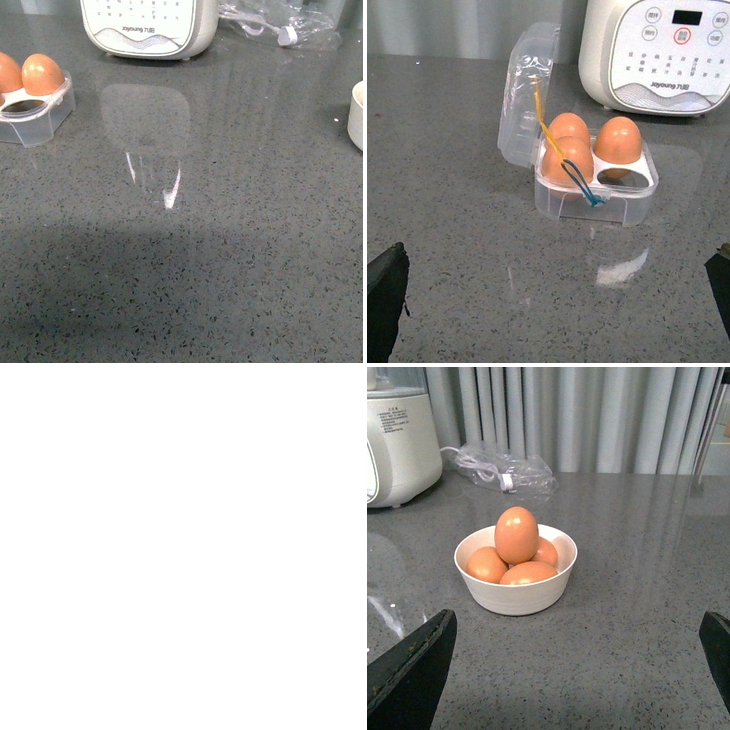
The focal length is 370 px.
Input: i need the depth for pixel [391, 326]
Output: 0.088 metres.
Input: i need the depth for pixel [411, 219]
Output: Depth: 0.295 metres.
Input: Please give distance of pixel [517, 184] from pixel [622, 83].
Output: Roughly 0.204 metres.
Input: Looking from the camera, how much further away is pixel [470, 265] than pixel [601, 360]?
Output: 0.050 metres farther.
